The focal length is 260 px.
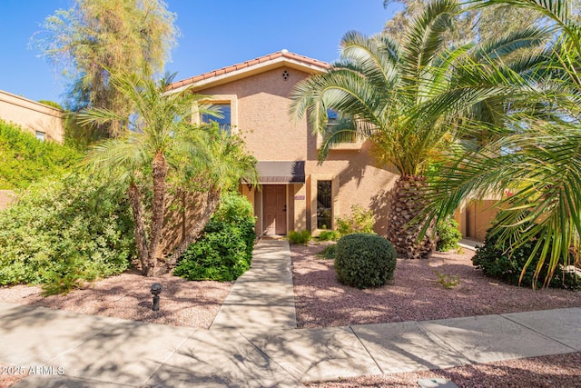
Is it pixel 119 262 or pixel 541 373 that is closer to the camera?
pixel 541 373

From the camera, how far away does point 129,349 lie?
3828 mm

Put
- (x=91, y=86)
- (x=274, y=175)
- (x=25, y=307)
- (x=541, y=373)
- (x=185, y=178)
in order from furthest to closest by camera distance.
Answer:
(x=91, y=86) → (x=274, y=175) → (x=185, y=178) → (x=25, y=307) → (x=541, y=373)

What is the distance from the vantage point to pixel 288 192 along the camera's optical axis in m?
13.4

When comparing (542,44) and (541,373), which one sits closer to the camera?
(541,373)

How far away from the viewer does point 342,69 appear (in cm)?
893

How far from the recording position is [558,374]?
314cm

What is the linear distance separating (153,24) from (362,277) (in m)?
20.1

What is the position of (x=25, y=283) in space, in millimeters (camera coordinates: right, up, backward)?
(-6552, -2203, -6508)

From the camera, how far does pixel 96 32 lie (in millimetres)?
15930

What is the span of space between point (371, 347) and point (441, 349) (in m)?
0.98

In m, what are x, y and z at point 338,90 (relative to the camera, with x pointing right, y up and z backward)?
(1.49, 3.23, -8.20)

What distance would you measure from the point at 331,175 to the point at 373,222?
116 inches

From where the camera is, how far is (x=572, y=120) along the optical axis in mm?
3262

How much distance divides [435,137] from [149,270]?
30.7 feet

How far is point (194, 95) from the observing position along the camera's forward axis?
629 cm

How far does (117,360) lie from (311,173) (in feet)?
34.9

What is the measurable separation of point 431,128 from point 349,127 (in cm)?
349

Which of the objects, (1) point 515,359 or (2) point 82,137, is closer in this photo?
(1) point 515,359

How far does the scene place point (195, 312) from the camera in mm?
5098

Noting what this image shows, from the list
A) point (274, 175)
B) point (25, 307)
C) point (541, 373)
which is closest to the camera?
point (541, 373)

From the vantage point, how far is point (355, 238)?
21.5ft

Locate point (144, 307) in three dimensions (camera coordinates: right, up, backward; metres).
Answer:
(-2.91, -2.26, -5.24)
